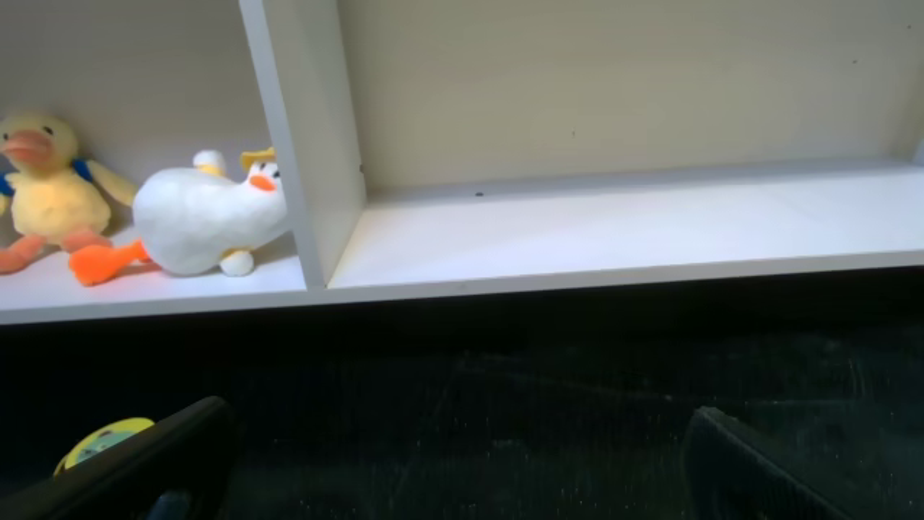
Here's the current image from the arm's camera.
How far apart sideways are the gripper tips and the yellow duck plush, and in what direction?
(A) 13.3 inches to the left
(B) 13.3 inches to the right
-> A
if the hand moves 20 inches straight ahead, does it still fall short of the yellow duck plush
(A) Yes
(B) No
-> B
